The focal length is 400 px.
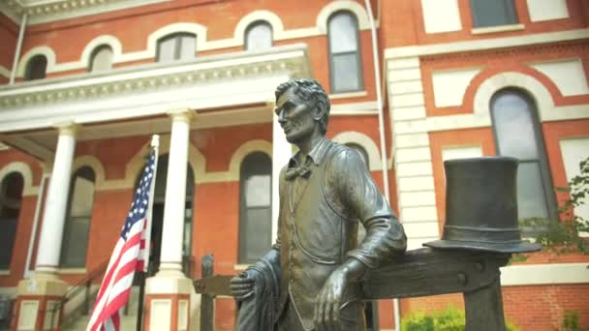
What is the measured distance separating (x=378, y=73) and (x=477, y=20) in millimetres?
2875

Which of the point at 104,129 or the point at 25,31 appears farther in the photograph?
the point at 25,31

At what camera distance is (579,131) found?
8.98 m

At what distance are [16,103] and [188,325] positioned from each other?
8.00 meters

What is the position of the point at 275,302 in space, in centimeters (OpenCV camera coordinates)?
(-10, 73, 214)

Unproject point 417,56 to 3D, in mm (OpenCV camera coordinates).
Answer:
(3053, -2715, 10062)

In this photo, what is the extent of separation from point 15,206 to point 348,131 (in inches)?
489

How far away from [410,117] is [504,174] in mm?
8238

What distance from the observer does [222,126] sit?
43.1 ft

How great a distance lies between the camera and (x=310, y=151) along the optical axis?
2.23 m

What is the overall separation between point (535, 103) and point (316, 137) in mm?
9156

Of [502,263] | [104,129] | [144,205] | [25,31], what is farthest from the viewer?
[25,31]

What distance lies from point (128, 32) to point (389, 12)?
992cm

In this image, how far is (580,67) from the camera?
31.0 ft

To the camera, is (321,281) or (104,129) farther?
(104,129)

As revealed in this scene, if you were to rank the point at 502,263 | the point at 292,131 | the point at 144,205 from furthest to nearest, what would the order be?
the point at 144,205 → the point at 292,131 → the point at 502,263

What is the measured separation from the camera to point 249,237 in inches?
483

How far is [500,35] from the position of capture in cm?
1002

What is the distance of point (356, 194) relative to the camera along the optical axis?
1.94 m

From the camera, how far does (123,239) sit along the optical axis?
7250 millimetres

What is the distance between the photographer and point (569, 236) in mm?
6500

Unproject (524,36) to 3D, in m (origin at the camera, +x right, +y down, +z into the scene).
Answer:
(5.58, -3.14, 9.80)

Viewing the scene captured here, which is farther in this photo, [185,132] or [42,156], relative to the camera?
[42,156]
